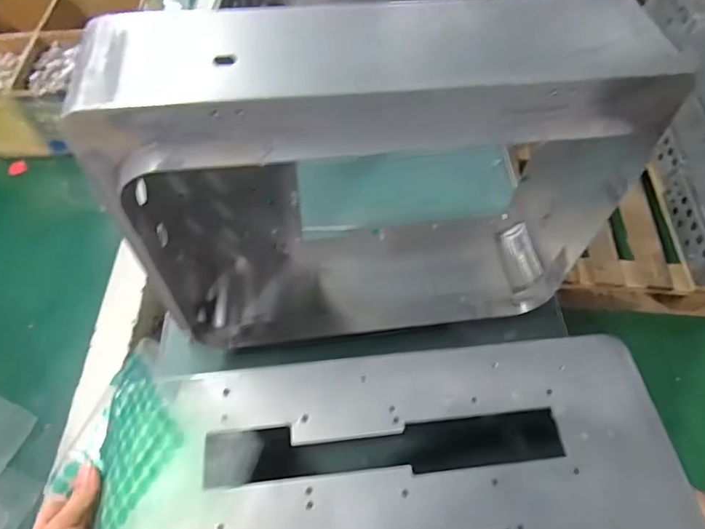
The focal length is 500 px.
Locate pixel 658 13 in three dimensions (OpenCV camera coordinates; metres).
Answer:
(0.977, -0.801, 1.556)

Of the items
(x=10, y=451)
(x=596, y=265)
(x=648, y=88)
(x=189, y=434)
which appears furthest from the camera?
(x=596, y=265)

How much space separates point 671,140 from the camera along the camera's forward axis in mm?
1495

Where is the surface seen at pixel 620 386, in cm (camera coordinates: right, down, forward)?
(23.8, 10.8, 44.3)

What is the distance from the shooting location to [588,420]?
1.394ft

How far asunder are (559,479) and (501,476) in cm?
4.6

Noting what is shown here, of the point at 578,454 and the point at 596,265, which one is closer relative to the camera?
the point at 578,454

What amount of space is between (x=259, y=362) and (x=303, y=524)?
0.835ft

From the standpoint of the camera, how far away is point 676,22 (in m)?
1.49

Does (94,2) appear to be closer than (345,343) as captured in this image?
No

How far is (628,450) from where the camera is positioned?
41.2 cm

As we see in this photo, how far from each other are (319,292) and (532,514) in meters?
0.35

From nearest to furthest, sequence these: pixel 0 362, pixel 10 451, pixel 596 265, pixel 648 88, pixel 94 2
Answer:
pixel 648 88 < pixel 10 451 < pixel 0 362 < pixel 94 2 < pixel 596 265

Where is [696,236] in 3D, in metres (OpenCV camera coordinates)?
(0.937, -0.076, 1.345)

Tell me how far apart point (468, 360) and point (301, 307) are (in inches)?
9.68

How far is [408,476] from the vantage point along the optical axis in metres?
0.40

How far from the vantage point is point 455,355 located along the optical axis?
463mm

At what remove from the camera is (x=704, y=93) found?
4.496 ft

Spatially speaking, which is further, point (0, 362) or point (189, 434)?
point (0, 362)

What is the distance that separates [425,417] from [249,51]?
1.117 ft

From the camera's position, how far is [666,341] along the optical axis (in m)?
1.44

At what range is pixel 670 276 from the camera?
4.502ft

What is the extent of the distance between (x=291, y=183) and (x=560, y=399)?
349 millimetres
